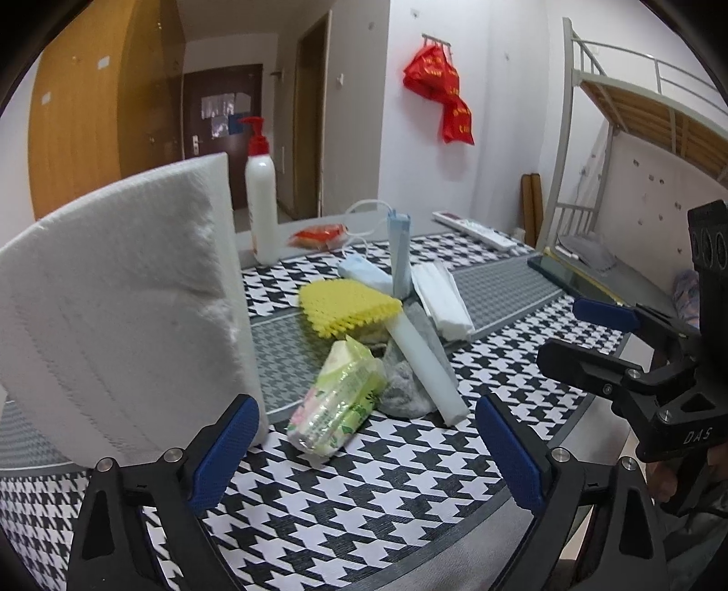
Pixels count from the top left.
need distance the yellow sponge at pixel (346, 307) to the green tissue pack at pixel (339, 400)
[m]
Somewhere around 0.093 m.
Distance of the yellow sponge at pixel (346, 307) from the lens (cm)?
It's about 23.3 cm away.
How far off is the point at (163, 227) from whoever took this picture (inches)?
Approximately 2.8 in.
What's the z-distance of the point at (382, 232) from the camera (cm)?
Maybe 47.5 cm.
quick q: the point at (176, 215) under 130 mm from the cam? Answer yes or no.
Yes.
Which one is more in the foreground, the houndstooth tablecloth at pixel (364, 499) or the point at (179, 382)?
Closer: the point at (179, 382)
